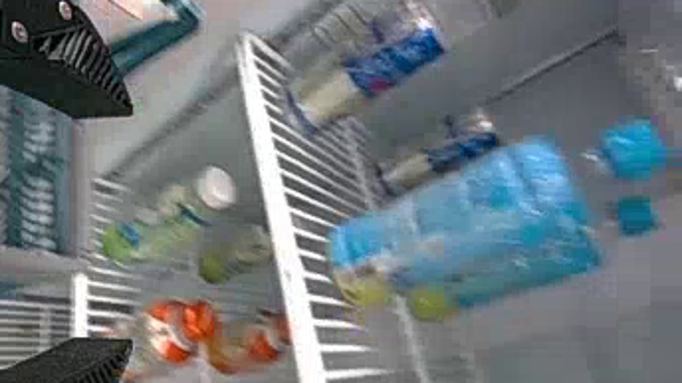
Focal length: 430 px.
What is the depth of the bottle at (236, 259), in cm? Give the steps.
Real span ~ 4.4 cm
Edge pixels: (229, 244), (243, 273)
Span in pixels = sqrt((243 - 229)**2 + (273 - 244)**2) = 32 px
Depth = focal length * real span / span in pixels = 430 * 4.4 / 32 = 59.1 cm
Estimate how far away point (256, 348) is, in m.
0.516
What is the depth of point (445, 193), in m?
0.279
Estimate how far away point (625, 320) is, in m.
0.444
